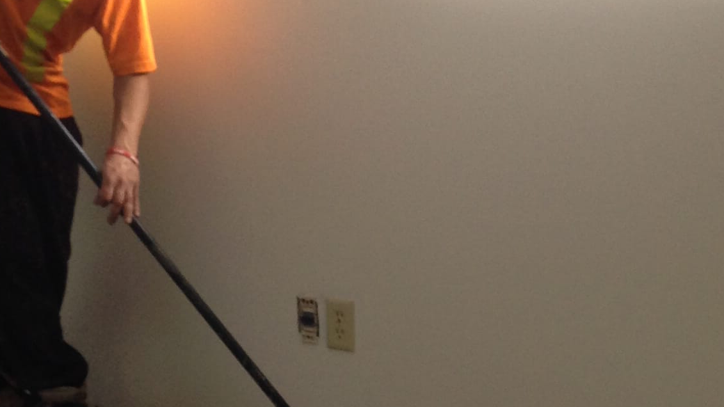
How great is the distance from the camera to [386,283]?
2461mm

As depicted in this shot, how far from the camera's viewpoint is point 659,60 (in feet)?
6.91

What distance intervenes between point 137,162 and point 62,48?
26 centimetres

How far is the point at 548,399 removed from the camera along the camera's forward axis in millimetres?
2352

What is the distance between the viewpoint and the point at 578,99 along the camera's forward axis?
7.19 ft

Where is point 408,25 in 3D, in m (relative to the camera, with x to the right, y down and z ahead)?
(0.08, -0.32, 2.32)

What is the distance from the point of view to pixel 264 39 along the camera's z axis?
2484 millimetres

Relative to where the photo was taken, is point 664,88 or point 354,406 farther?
point 354,406

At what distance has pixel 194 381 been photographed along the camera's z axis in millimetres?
2723

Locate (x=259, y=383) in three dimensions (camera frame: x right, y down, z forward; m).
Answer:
(-0.19, 0.33, 2.37)

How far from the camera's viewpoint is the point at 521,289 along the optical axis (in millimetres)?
2329

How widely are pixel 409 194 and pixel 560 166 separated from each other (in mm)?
308

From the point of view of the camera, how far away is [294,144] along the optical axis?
2498mm

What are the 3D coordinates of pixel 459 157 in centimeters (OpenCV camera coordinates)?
(18, -8, 232)

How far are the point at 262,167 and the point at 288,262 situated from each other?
20 cm

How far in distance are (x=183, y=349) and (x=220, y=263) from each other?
0.73ft

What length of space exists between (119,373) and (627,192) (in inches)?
48.5

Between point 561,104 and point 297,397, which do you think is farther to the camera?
point 297,397

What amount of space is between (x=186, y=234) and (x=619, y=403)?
0.95m

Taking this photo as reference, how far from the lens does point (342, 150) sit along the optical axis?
2444 mm
